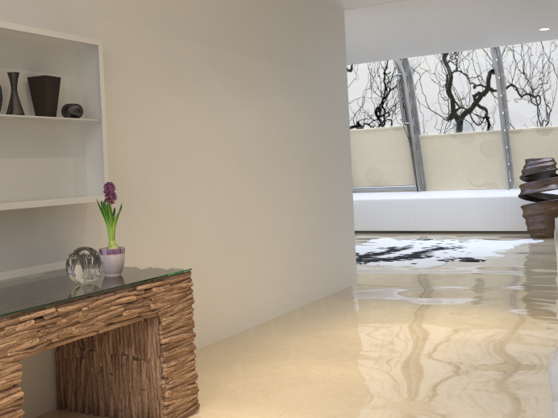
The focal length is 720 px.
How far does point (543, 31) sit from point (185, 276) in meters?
7.40

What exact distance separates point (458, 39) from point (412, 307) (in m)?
4.84

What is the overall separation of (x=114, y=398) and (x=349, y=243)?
13.5ft

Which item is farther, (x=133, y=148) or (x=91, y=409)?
(x=133, y=148)

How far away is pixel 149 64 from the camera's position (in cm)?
466

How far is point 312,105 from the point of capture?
678cm

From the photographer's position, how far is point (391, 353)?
478 cm

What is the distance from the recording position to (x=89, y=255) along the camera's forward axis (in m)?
3.31

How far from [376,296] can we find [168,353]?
11.7ft

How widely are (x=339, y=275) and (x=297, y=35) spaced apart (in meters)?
2.42

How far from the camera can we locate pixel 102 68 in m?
4.03

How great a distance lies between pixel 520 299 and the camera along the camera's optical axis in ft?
21.1

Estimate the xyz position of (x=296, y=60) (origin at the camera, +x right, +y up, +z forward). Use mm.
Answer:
(159, 1369, 6501)

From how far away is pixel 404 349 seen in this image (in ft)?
16.0

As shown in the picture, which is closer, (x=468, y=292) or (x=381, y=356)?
(x=381, y=356)

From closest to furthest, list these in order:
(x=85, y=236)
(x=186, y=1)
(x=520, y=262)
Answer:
1. (x=85, y=236)
2. (x=186, y=1)
3. (x=520, y=262)

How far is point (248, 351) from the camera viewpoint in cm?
500

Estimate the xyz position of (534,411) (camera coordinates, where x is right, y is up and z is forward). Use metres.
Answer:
(1.25, -0.99, 3.59)

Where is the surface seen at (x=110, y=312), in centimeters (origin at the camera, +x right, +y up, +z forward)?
(-75, -46, 320)

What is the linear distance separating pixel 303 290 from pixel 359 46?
4520 mm

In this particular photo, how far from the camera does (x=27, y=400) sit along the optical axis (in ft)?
12.4

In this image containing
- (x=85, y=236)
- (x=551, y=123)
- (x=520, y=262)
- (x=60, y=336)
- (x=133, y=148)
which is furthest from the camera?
(x=551, y=123)
